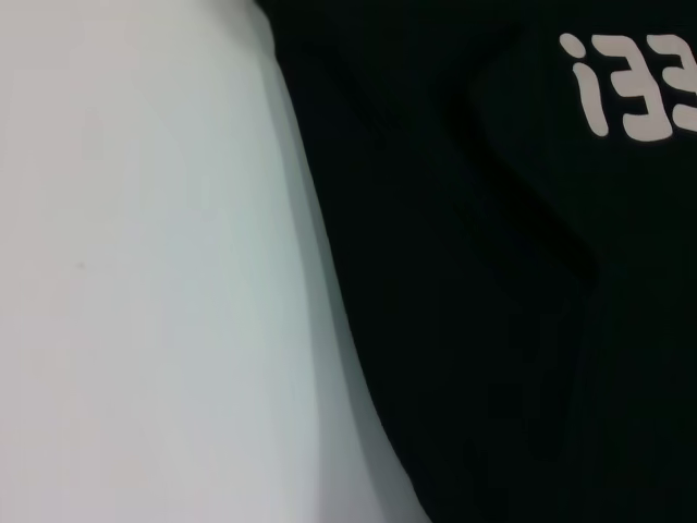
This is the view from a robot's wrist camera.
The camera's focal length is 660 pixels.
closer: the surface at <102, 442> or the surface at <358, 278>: The surface at <102, 442>
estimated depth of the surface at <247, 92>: 8.2 inches
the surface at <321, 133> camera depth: 8.5 inches
